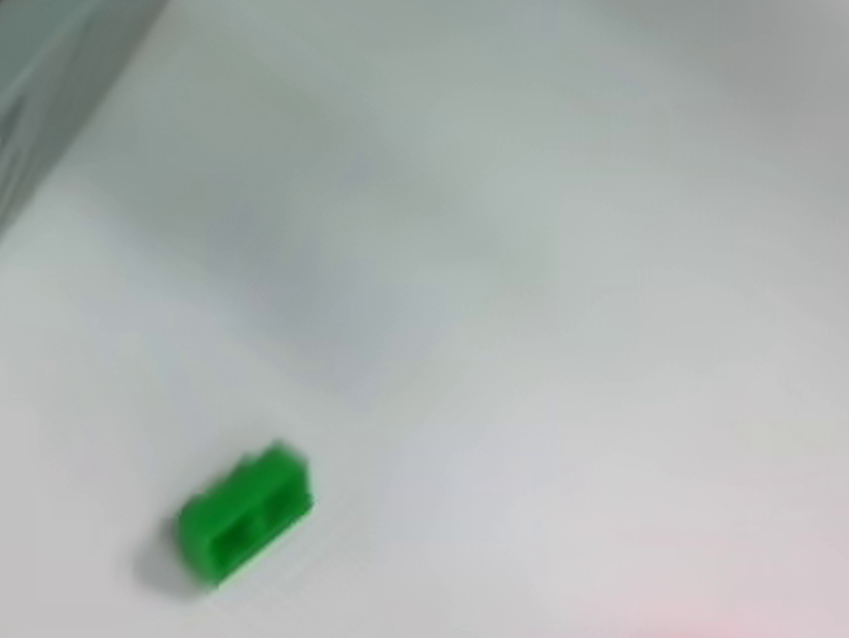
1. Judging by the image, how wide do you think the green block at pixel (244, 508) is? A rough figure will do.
0.02 metres
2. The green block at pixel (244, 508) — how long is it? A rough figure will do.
0.03 metres
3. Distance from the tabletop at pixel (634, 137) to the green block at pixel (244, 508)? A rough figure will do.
0.17 metres
